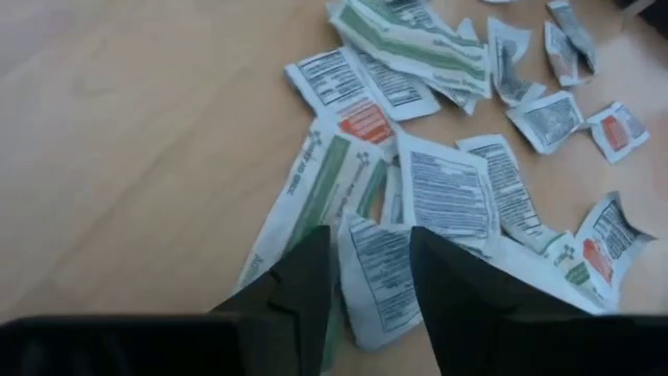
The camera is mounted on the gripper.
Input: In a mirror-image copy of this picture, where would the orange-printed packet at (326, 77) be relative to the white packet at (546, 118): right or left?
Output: right
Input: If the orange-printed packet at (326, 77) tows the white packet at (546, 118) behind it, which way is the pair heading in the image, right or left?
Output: left
